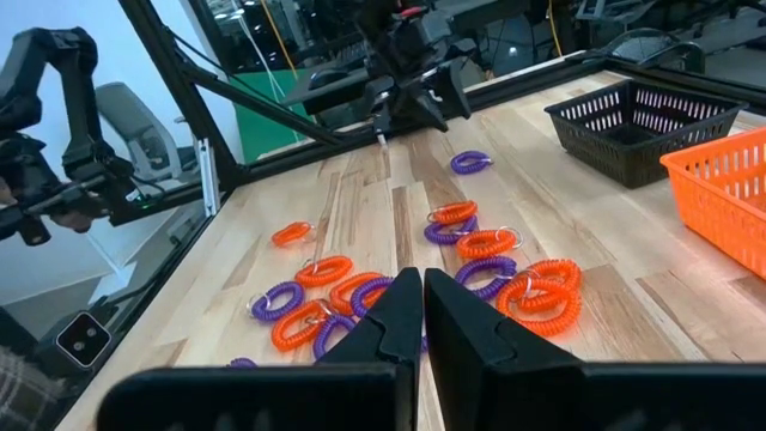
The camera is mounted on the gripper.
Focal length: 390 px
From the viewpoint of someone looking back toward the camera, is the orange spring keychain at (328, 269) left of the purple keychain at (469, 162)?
no
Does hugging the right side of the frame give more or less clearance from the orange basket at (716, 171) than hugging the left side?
less
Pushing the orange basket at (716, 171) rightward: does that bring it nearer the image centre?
no
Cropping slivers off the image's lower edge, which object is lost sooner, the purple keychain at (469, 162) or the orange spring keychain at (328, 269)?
the orange spring keychain
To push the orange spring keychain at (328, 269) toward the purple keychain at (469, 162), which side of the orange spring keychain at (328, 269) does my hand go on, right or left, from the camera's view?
left
